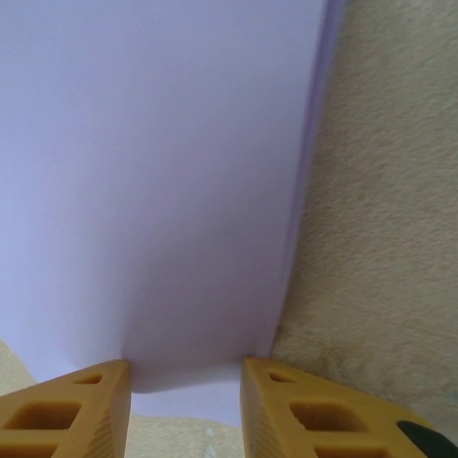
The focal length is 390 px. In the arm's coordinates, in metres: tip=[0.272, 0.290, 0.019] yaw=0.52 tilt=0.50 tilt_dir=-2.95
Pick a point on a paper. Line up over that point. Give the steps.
Paper: pixel (145, 128)
Spot straight below the gripper: (199, 361)
Error right in the picture: about -0.012 m
Error up in the picture: about 0.058 m
Picture right, in the arm's axes = (cos(yaw), sin(yaw)) = (cos(0.52), sin(0.52)) = (0.868, 0.497)
Picture up, in the arm's axes = (-sin(yaw), cos(yaw)) = (-0.497, 0.868)
Move = error right * picture right + error up * picture up = -0.012 * (0.868, 0.497) + 0.058 * (-0.497, 0.868) = (-0.039, 0.044) m
Target = tip + move = (0.272, 0.290) + (-0.039, 0.044) = (0.233, 0.334) m
Length of the move = sqrt((-0.039)^2 + 0.044^2) = 0.059 m
Lined up to begin with (within 0.02 m)? 0.059 >= 0.02, so no
